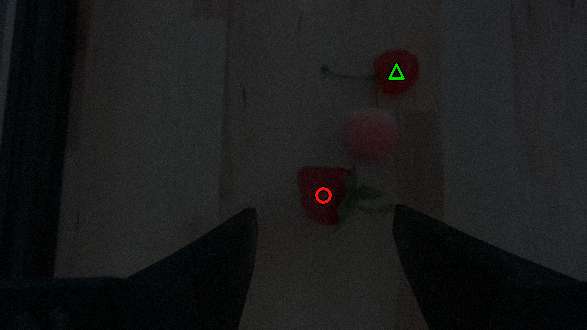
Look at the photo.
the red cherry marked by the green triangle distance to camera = 16.1 cm.
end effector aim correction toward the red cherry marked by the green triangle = 4.4 cm right; 5.0 cm up.
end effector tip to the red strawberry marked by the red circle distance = 3.6 cm.
